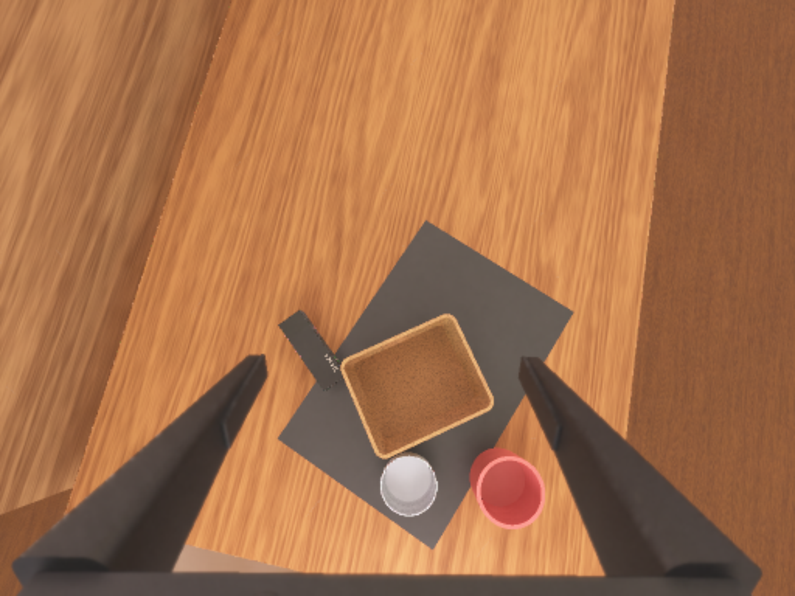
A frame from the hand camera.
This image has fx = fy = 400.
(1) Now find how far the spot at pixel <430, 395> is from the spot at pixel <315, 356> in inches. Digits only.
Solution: 7
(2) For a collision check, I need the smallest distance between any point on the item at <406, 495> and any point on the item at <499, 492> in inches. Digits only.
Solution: 2
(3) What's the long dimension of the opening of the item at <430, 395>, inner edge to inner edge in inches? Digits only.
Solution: 6
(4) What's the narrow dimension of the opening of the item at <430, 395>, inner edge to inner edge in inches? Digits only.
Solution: 5
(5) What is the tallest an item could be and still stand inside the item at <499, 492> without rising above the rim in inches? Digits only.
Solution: 2
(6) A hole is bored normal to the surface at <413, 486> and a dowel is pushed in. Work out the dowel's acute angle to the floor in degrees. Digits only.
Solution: 90
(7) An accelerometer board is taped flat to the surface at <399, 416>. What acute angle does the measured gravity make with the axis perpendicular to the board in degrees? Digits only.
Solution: 0
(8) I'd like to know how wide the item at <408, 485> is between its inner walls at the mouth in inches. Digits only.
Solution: 3
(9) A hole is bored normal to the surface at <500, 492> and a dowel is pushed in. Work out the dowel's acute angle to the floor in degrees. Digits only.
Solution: 90
